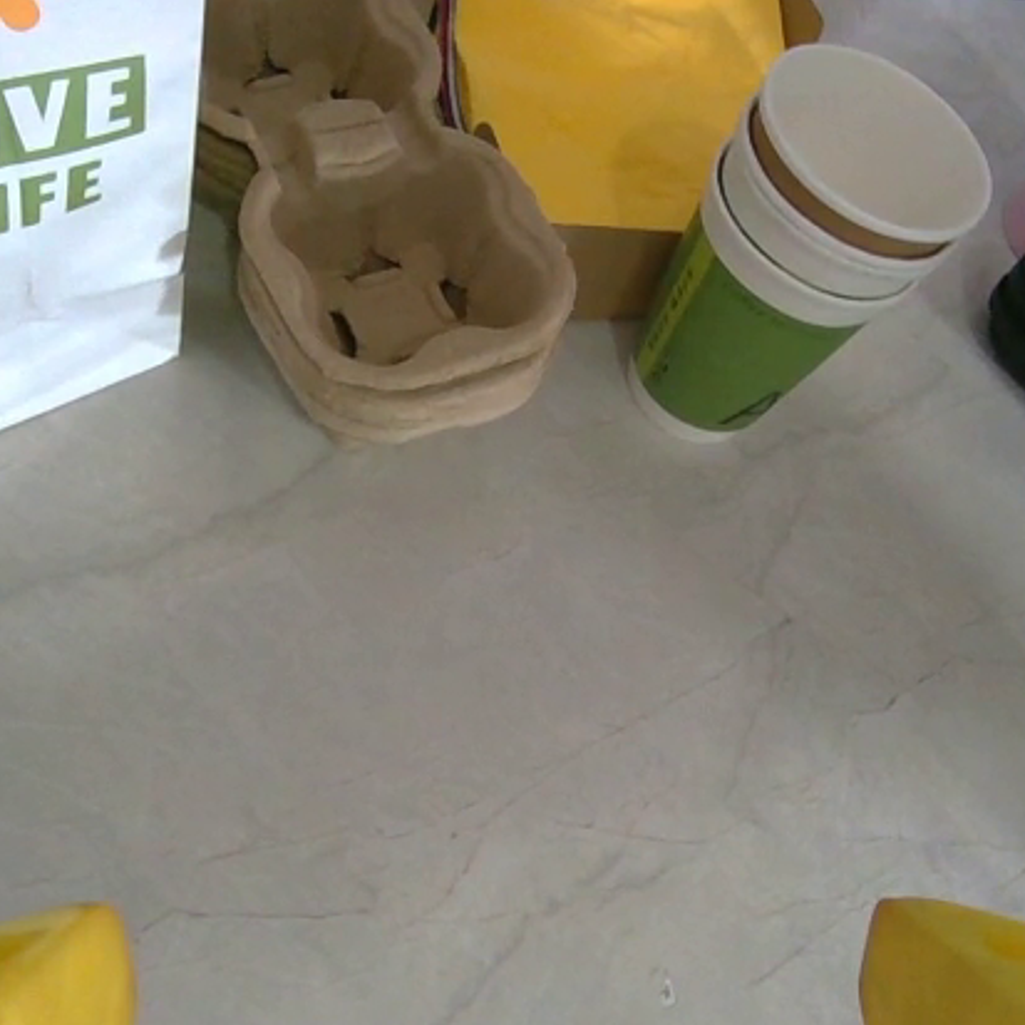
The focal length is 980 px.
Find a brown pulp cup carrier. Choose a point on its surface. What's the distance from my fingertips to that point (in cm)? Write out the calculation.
Where the fingertips would meet: at (495, 955), depth ≈ 9.3 cm
Brown pulp cup carrier: at (405, 274), depth ≈ 38.0 cm
Forward = object depth - fingertip depth = 38.0 - 9.3 = 28.7 cm
Right of the fingertips ≈ -3.3 cm
Down from the fingertips ≈ -15.7 cm
Straight-line distance = √(forward² + right² + down²) = √(28.7² + (-3.3)² + (-15.7)²) = 32.9 cm
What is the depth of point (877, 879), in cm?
36.7
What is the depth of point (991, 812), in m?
0.396
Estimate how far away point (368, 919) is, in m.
0.310
